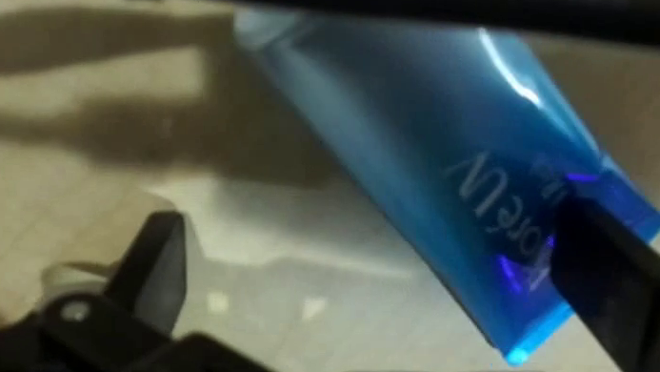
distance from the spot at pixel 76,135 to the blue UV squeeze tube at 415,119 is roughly 6.8cm
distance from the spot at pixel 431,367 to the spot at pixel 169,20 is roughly 11.5cm
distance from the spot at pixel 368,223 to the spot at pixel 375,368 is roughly 4.3cm
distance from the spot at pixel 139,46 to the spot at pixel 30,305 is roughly 6.3cm
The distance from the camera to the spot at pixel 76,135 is 13.8cm.
